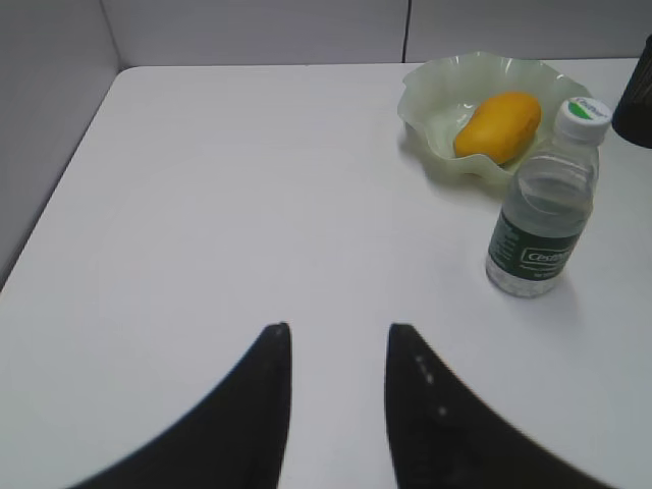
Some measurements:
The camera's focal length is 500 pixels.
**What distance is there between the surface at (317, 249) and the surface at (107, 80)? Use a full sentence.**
The real-world distance between the surface at (317, 249) and the surface at (107, 80) is approximately 0.391 m.

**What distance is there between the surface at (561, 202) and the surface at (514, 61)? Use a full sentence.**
The real-world distance between the surface at (561, 202) and the surface at (514, 61) is approximately 0.315 m.

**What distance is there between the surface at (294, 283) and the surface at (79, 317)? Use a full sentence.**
The real-world distance between the surface at (294, 283) and the surface at (79, 317) is approximately 0.176 m.

